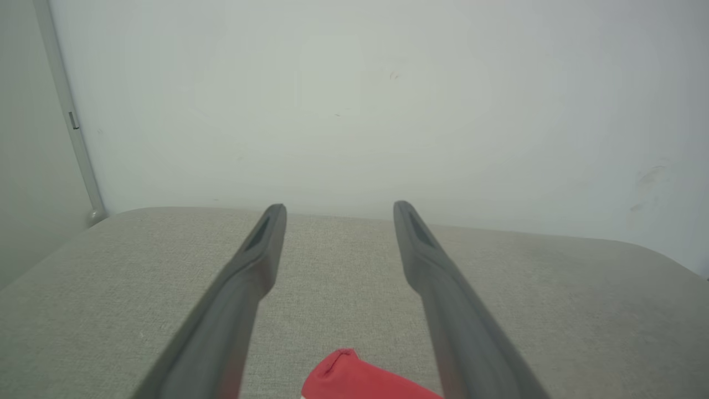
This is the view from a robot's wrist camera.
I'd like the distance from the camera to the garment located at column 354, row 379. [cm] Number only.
22.1

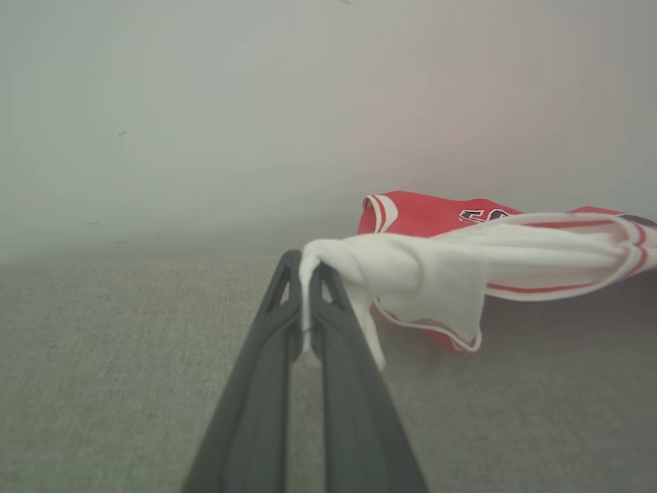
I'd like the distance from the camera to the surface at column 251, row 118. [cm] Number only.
34.1

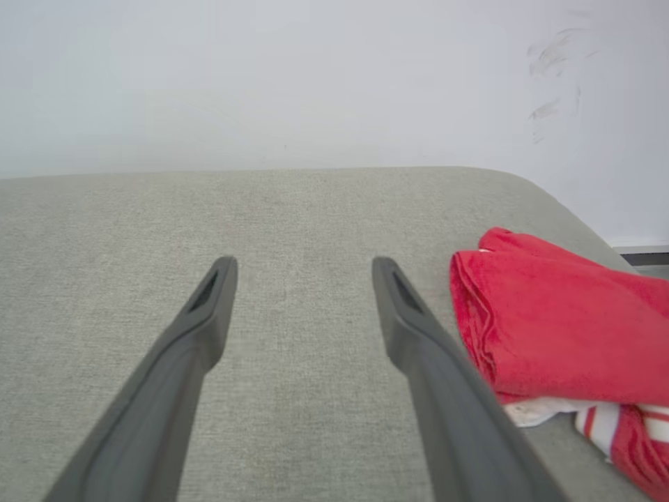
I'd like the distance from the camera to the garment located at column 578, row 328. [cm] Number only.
22.3

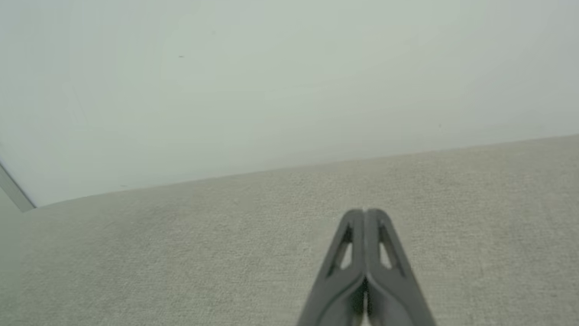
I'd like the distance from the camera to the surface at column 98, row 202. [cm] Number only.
65.8

